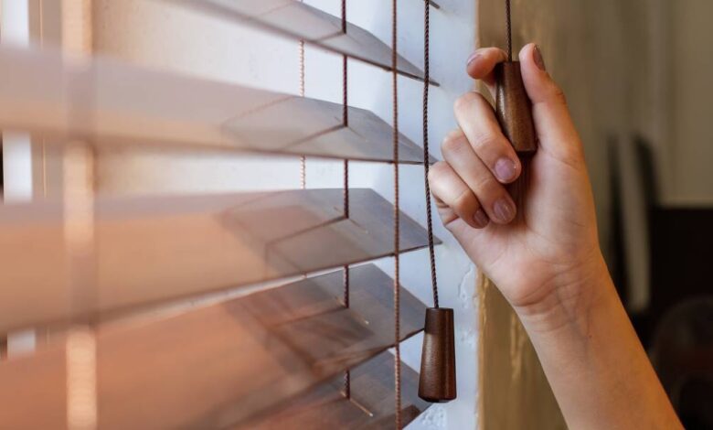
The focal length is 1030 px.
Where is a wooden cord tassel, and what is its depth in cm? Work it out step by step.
Pixel: (515, 109)
Edge pixels: (504, 62), (526, 156)
Apparent size = √((526 - 504)² + (156 - 62)²) = 97 px
True size ≈ 5.0 cm
Depth = focal length × true size / apparent size = 1030 × 5.0 / 97 = 53.1 cm
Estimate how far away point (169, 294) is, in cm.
38.7
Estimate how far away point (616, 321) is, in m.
0.615
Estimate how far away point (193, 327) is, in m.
0.414
